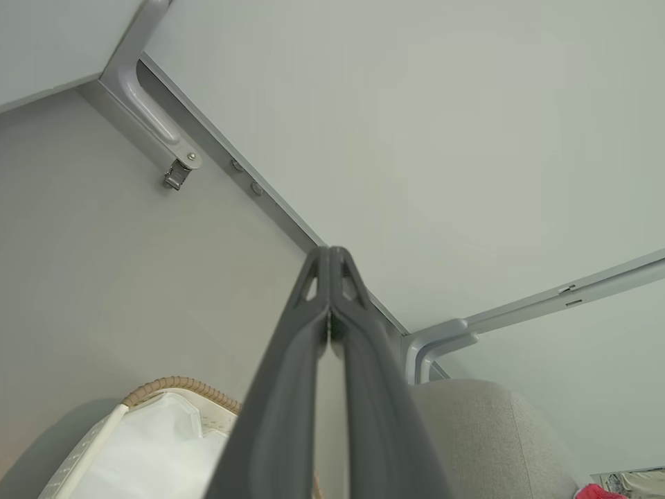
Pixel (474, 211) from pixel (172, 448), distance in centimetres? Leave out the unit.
65.1
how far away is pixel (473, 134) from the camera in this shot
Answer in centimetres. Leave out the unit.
60.0
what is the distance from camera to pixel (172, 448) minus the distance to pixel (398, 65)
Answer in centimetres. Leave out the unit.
-14.8
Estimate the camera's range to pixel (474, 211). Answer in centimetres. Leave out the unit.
69.7
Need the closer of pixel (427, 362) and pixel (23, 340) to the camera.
pixel (23, 340)
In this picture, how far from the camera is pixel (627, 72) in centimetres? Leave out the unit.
49.5
